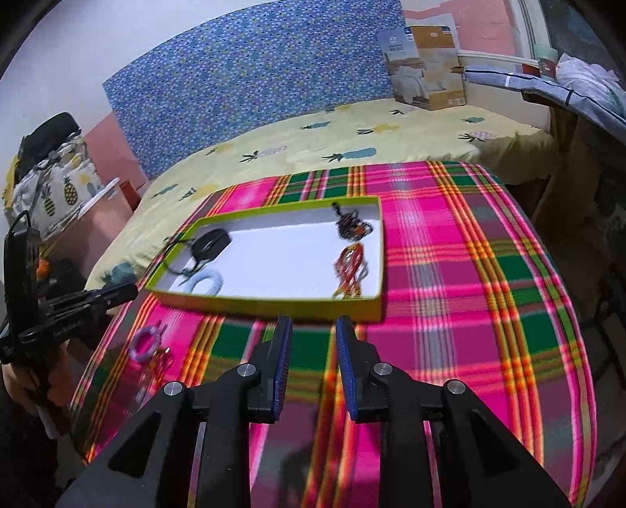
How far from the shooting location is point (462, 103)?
102.1 cm

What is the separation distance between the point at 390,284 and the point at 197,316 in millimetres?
206

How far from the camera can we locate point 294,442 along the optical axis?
132 millimetres

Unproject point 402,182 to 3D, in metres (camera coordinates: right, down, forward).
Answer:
(0.139, -0.112, 0.350)

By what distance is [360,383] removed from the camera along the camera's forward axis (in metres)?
0.072

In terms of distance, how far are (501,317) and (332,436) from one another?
167mm

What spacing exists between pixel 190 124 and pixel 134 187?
55.3cm

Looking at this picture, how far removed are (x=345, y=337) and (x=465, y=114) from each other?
4.487 feet

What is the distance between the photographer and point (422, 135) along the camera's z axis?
0.723 m

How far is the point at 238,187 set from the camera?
19.39 inches

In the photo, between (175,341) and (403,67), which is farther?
(403,67)

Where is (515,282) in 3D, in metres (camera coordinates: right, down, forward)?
(0.196, 0.025, 0.173)

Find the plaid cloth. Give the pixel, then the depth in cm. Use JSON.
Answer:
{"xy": [472, 274], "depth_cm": 19.7}

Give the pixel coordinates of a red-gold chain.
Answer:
(158, 363)

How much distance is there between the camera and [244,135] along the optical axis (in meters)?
1.246

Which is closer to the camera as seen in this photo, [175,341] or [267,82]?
[175,341]

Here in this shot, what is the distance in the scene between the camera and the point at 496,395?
0.374 feet

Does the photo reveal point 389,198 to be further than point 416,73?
No

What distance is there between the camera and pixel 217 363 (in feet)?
0.640
